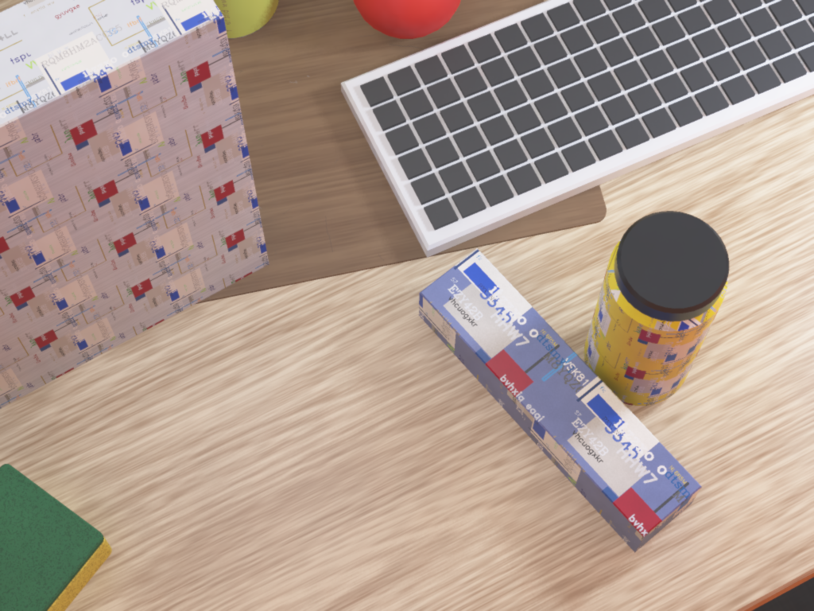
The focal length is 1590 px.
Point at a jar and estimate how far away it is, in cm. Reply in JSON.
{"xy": [657, 305], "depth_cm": 81.8}
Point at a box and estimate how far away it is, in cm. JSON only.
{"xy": [557, 400], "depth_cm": 91.1}
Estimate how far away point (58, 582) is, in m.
0.872
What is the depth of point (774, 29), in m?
1.032
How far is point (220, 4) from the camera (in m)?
1.002
